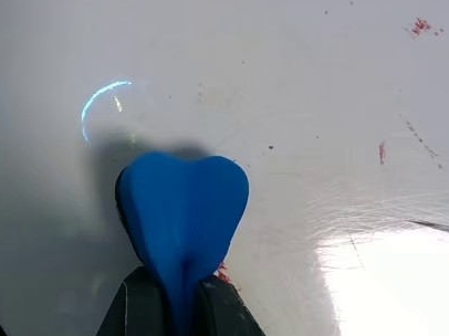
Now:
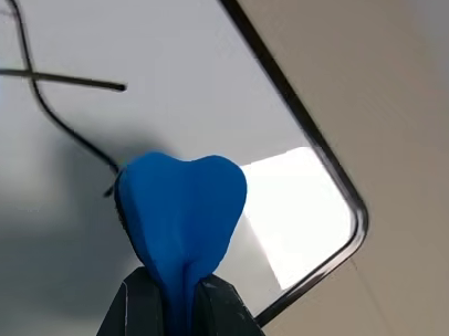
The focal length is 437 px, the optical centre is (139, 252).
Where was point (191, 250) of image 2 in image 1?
moved
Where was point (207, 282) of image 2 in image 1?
on the gripper
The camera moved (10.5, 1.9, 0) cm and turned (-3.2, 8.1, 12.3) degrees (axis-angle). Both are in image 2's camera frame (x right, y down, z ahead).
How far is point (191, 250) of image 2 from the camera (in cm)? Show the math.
Same point in image 1: it moved, so can't triangulate
Estimated depth ≈ 11.4 cm
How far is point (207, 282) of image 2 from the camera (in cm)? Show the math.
Same point in image 1: it moves with the camera, so can't triangulate
Estimated depth ≈ 11.0 cm
